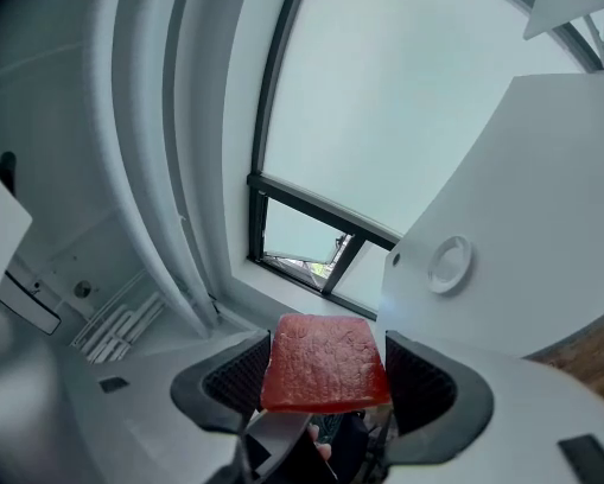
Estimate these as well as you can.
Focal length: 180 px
Input: What's the depth of the plate in this frame? Not visible? Then just say 'n/a'.
Output: Approx. 34.7cm
Input: Can you tell me whether pixel column 192, row 249 or pixel column 214, row 318 is closer to the camera?
Output: Pixel column 192, row 249
